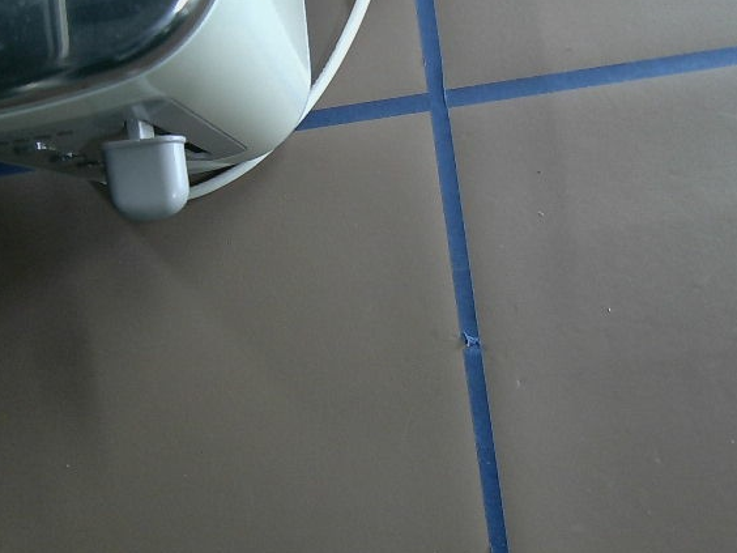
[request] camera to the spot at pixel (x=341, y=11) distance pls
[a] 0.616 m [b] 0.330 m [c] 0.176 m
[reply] [b] 0.330 m
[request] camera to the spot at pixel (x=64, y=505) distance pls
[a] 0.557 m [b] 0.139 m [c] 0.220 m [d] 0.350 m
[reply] [d] 0.350 m
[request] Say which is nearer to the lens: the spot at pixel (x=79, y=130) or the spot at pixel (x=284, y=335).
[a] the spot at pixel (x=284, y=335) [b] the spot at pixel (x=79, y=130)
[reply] [b] the spot at pixel (x=79, y=130)
